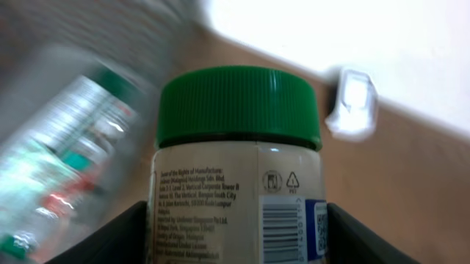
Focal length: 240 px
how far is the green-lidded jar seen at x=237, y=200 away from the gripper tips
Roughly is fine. roughly 3 centimeters
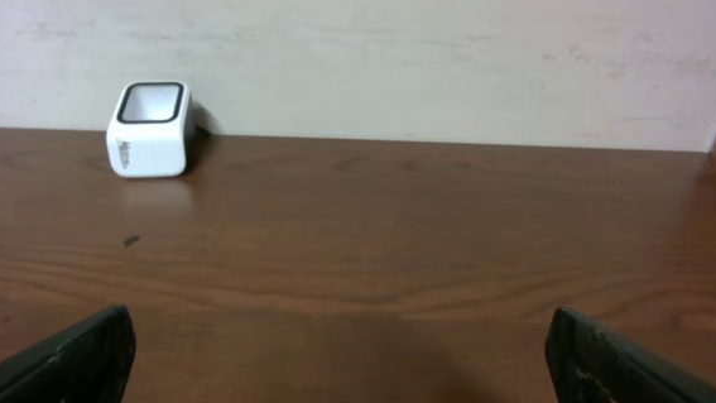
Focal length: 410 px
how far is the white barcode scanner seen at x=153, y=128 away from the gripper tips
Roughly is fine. roughly 45 centimeters
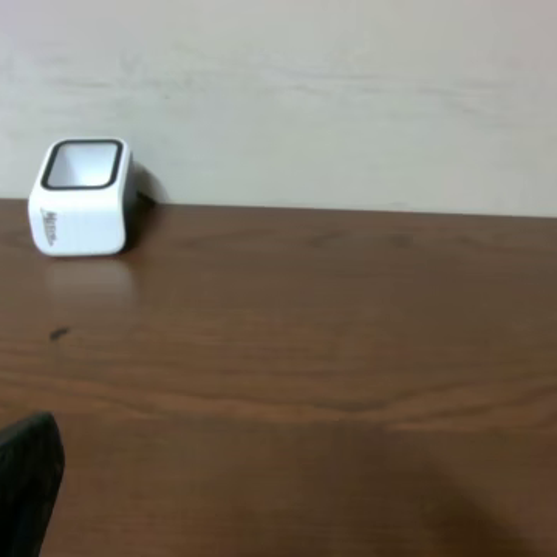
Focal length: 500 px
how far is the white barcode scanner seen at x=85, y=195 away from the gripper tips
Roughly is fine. roughly 45 centimeters
